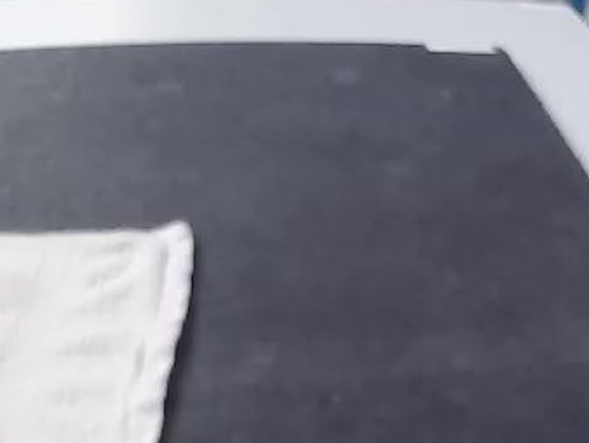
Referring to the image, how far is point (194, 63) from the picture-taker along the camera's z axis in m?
0.84

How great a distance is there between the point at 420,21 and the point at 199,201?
474 mm

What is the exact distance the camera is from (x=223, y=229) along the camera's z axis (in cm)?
56.3

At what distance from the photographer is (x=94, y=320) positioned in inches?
18.70

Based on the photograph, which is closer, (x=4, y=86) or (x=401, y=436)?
(x=401, y=436)

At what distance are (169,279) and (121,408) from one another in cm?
11.1

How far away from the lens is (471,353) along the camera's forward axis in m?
0.46

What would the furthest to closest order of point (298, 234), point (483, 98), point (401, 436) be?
point (483, 98) → point (298, 234) → point (401, 436)

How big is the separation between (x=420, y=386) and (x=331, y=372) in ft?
0.14

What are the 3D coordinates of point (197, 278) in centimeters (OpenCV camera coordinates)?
(-5.2, 3.0, 51.3)

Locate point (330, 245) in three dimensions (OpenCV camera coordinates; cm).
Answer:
(2.0, 1.3, 54.9)

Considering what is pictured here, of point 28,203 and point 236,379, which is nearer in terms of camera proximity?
point 236,379

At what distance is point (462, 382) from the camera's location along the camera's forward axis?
0.43m

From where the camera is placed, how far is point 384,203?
0.60m

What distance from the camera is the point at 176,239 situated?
54.7 cm

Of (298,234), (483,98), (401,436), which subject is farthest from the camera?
(483,98)

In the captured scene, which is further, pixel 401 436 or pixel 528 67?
pixel 528 67

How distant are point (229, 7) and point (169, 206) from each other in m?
0.48

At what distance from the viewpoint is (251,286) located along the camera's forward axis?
1.664ft

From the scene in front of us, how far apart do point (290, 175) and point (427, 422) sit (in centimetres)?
25.8

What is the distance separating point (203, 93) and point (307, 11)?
282 millimetres

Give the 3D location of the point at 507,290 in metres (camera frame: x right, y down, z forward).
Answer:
(0.114, 0.036, 0.506)

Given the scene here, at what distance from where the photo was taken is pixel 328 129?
70.3 centimetres
